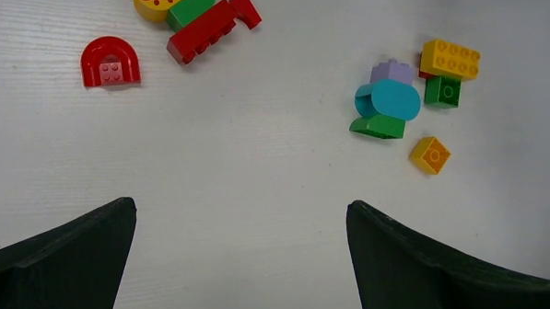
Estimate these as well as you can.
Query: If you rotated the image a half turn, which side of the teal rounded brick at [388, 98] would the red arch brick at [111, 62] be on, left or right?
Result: Right
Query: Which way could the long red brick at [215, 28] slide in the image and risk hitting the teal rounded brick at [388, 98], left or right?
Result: Right
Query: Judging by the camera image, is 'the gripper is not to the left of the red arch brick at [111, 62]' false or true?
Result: True
